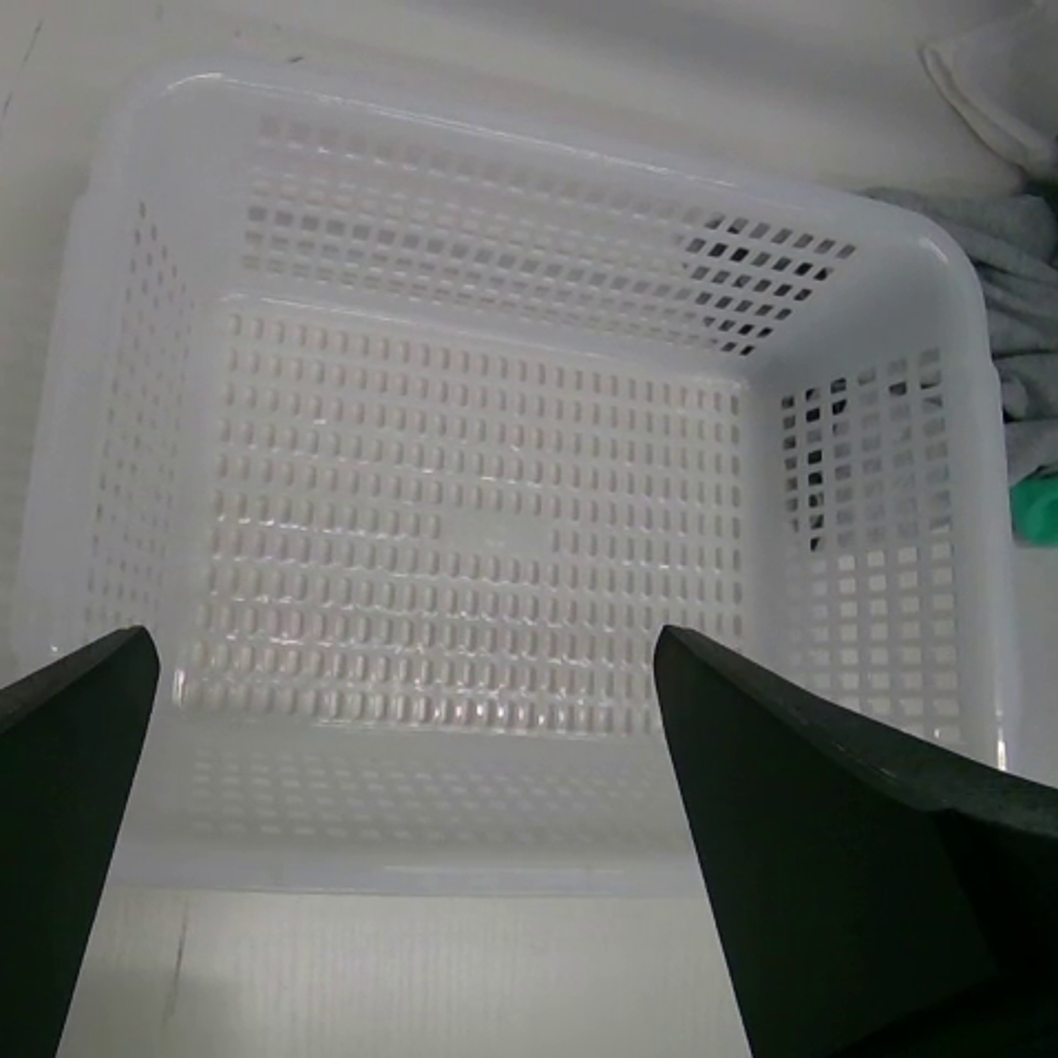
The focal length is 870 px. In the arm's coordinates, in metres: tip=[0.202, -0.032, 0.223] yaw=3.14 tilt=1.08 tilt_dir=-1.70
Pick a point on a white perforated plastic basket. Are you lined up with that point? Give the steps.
White perforated plastic basket: at (438, 398)
Where the gripper would land if it went straight down: (289, 678)
Error right in the image: about 0.064 m
Error up in the image: about 0.125 m
Image right, in the arm's axes = (cos(yaw), sin(yaw)) = (cos(3.14), sin(3.14)) = (-1.000, 0.002)
Image up, in the arm's axes = (-sin(yaw), cos(yaw)) = (-0.002, -1.000)
Move = error right * image right + error up * image up = 0.064 * (-1.000, 0.002) + 0.125 * (-0.002, -1.000) = (-0.064, -0.125) m
New position = tip + move = (0.202, -0.032) + (-0.064, -0.125) = (0.138, -0.157) m
Length of the move = sqrt((-0.064)^2 + (-0.125)^2) = 0.140 m
Lined up (within 0.02 m)? 0.140 >= 0.02, so no
